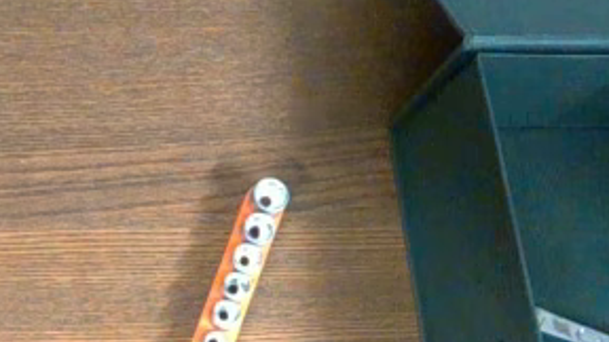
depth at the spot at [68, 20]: 32.8 centimeters
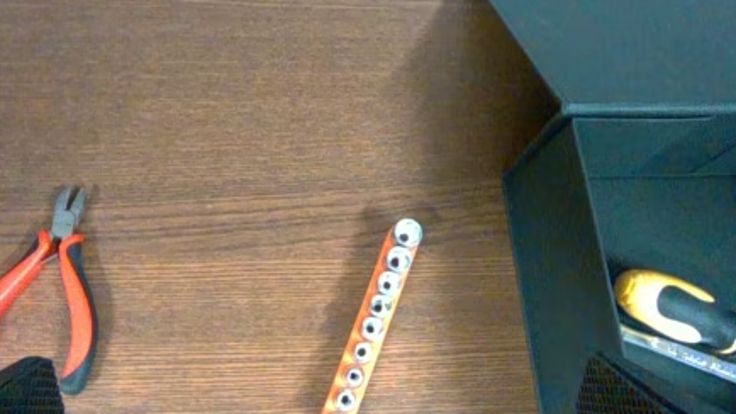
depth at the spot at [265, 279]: 30.5 centimeters
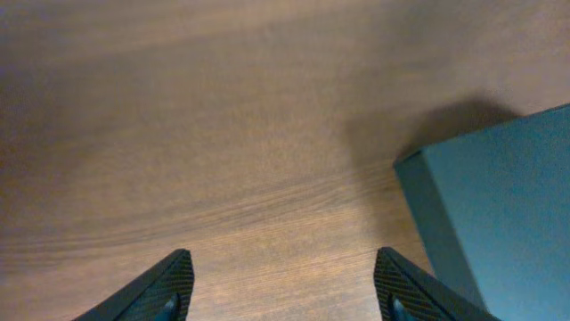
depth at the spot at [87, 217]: 35.0 centimeters
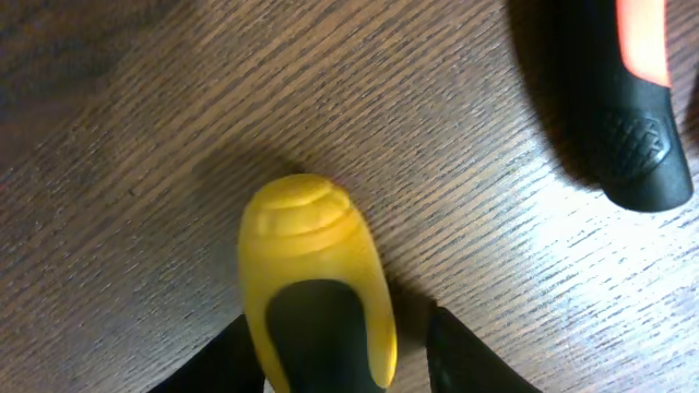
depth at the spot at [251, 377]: 8.1 centimeters
